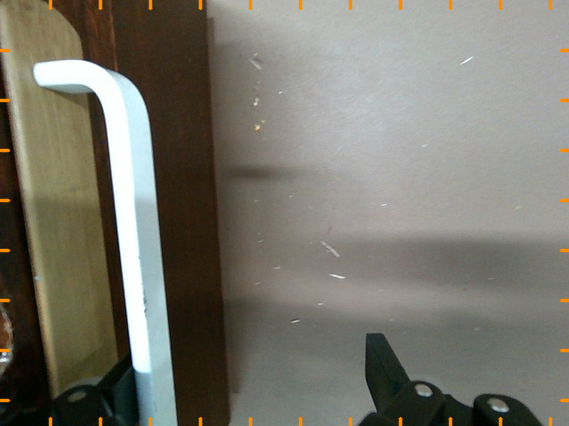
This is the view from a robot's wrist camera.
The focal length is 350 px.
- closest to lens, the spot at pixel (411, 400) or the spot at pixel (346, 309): the spot at pixel (411, 400)
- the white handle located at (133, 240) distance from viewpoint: 0.111 m
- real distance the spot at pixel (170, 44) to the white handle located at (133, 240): 0.119 m
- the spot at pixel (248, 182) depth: 0.256 m
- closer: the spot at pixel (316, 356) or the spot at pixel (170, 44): the spot at pixel (170, 44)
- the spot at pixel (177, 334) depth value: 0.188 m
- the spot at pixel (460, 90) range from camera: 0.208 m
